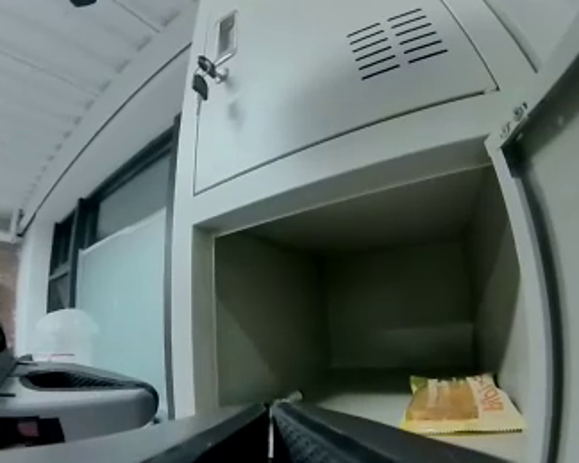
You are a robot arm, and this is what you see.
- From where this photo was taken, how far away is pixel (445, 281) in centimeters?
- 48.0 cm
- From where this photo was taken, how far away is pixel (127, 84) in centimeters?
- 156.0 cm
- From where this photo was taken, how far away is pixel (495, 210) in centimeters?
- 22.7 cm
- From where this photo was taken, how far away is pixel (152, 245) in centimeters?
- 161.7 cm
